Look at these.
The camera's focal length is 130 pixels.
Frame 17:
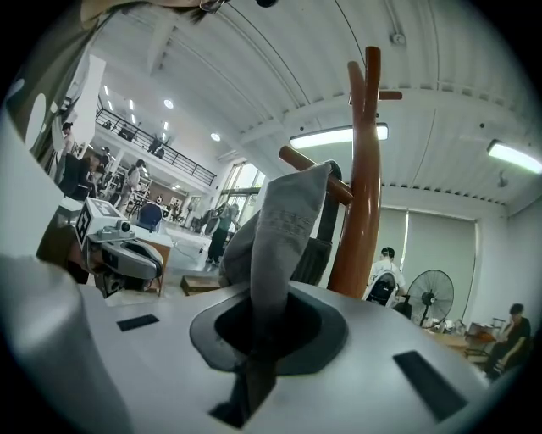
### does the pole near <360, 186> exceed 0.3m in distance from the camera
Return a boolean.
False

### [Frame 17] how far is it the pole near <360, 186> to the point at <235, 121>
Roughly 2.58m.

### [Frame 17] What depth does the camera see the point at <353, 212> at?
Roughly 0.10m.

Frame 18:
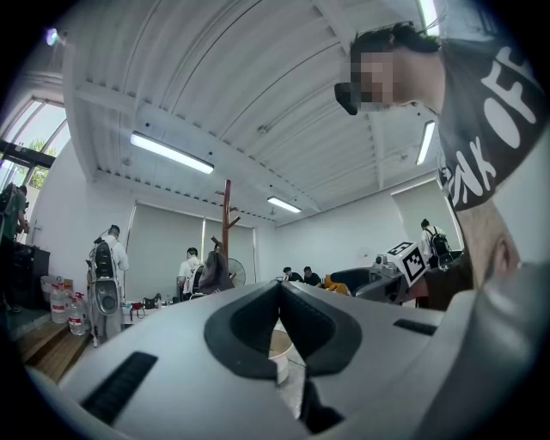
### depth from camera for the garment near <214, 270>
Roughly 0.50m.

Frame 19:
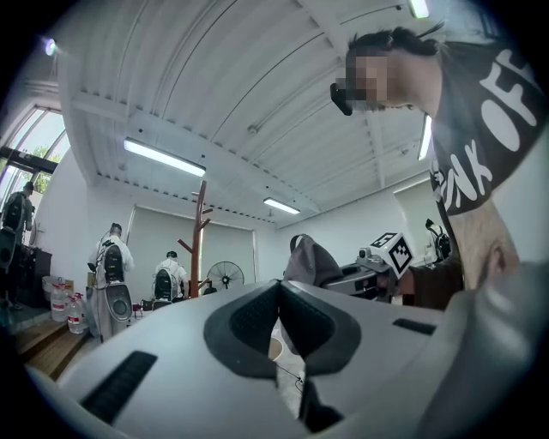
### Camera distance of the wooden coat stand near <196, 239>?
Roughly 0.58m.

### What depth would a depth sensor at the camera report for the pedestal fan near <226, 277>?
Roughly 2.58m.

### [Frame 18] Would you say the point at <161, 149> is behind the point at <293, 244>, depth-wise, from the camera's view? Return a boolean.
False

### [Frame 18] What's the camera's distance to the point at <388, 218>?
Roughly 2.90m.

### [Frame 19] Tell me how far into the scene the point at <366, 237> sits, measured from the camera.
Roughly 3.04m.

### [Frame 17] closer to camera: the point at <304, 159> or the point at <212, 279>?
The point at <304, 159>.

